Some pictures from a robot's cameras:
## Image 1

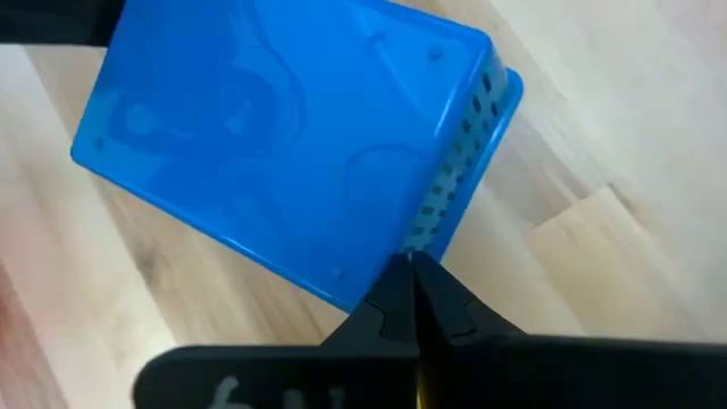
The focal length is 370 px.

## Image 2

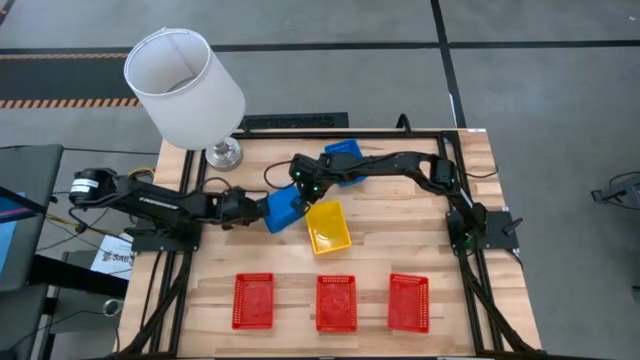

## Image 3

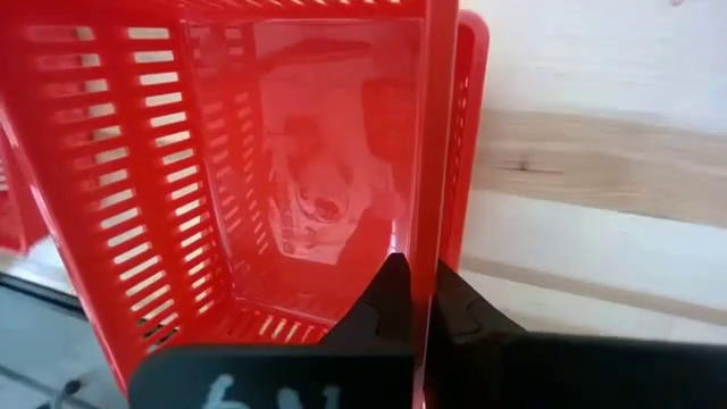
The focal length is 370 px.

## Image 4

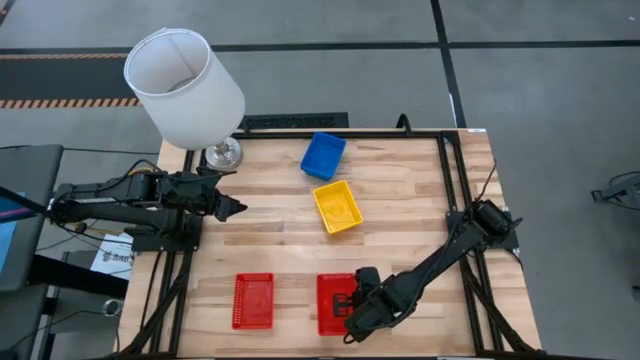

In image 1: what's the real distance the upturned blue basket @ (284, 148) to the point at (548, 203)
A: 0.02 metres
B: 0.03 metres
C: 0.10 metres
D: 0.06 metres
C
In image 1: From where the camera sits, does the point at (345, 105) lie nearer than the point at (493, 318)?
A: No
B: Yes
A
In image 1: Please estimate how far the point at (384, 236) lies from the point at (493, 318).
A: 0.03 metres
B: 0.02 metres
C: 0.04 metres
C
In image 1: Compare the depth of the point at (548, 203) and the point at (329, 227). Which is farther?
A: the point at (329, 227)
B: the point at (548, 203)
B
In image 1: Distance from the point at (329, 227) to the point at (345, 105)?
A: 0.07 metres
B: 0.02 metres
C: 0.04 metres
C
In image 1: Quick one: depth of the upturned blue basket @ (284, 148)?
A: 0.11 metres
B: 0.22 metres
A
